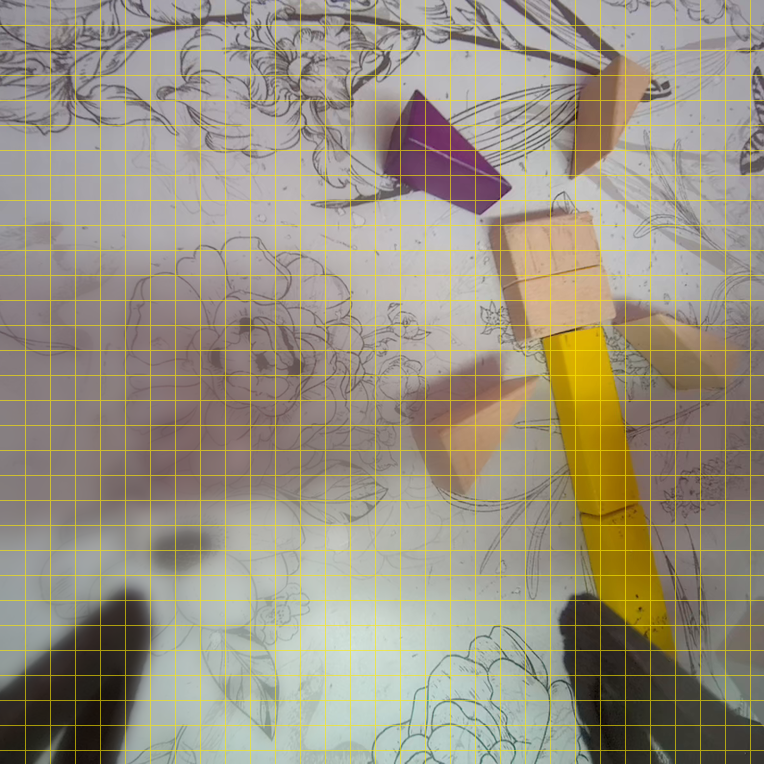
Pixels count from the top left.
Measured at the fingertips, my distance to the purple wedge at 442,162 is 7.2 inches.
